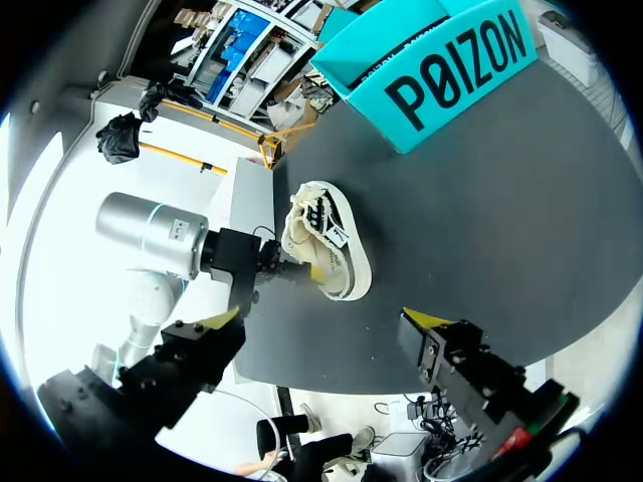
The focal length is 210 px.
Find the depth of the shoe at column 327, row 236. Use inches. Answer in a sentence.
Seen from the camera, the shoe at column 327, row 236 lies at a depth of 13.1 inches.
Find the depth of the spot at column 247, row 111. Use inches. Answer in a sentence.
Seen from the camera, the spot at column 247, row 111 lies at a depth of 76.2 inches.
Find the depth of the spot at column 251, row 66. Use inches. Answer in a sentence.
Seen from the camera, the spot at column 251, row 66 lies at a depth of 64.5 inches.
